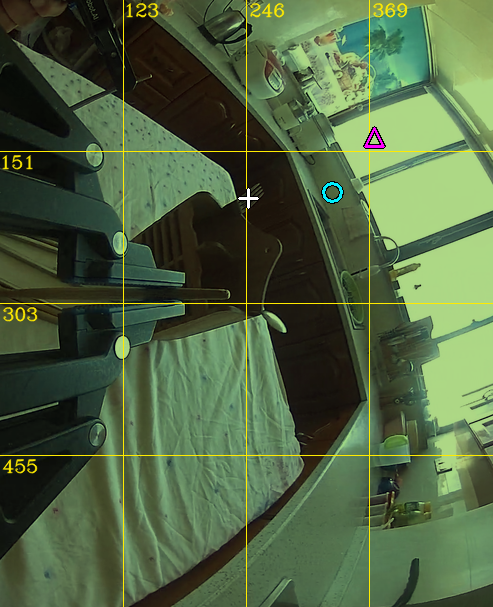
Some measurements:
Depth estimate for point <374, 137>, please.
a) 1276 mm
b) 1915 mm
b
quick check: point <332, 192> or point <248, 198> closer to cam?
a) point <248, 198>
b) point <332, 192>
a
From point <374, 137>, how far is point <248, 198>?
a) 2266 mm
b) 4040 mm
a
